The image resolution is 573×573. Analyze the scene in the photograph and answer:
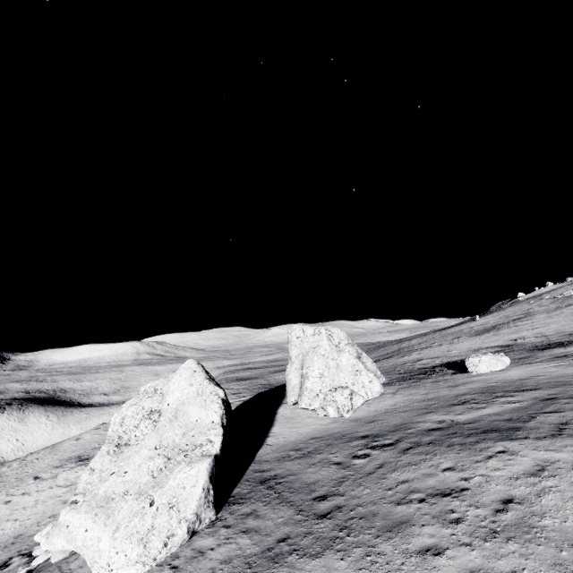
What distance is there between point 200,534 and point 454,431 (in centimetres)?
994

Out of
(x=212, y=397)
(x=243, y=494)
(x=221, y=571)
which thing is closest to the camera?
(x=221, y=571)

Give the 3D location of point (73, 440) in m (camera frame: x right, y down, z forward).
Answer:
(-25.23, 18.22, 34.00)

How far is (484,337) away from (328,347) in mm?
25827

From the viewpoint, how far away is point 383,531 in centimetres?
722

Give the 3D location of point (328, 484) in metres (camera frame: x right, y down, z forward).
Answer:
(1.50, 7.15, 10.34)

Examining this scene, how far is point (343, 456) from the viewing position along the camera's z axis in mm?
12117

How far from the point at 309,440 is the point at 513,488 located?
979 centimetres

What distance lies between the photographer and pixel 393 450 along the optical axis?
36.7 ft

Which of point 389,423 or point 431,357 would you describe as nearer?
point 389,423

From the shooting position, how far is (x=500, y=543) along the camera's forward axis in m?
5.94

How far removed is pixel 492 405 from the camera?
13102mm

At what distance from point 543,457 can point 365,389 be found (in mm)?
11091

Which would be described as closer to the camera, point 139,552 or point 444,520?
point 444,520

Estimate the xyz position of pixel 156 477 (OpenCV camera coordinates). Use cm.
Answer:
(-479, 703, 1054)

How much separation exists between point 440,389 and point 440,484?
34.6ft

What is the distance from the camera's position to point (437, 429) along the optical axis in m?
12.0

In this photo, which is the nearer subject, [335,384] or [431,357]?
[335,384]

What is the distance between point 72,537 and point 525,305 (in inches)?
2600

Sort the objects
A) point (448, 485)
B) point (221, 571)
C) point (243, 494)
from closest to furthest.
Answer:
point (221, 571) < point (448, 485) < point (243, 494)

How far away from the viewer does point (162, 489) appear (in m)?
9.90

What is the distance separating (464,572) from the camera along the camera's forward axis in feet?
18.3

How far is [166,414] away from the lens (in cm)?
1316
